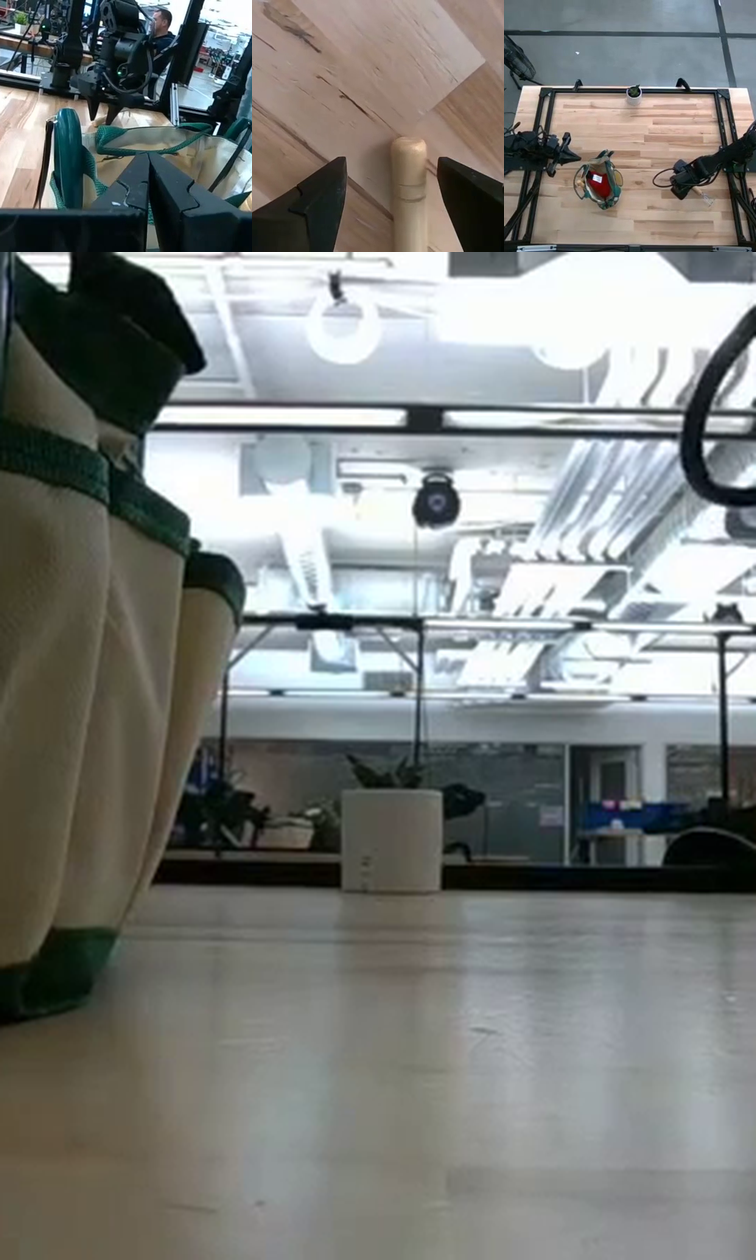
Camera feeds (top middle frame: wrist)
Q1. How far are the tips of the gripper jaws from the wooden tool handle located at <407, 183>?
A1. 0.4 inches

